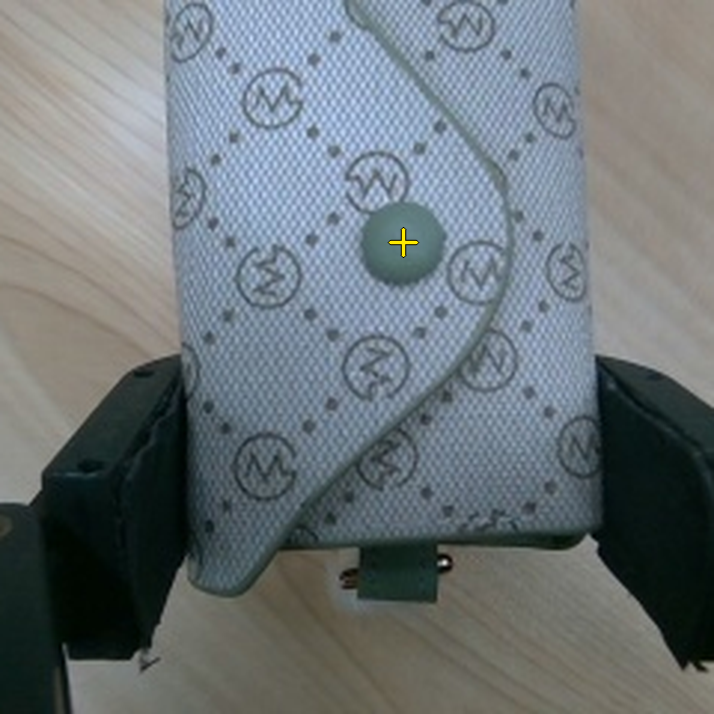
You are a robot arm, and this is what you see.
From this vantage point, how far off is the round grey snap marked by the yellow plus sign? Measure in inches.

3.2 inches

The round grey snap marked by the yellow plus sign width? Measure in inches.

0.4 inches

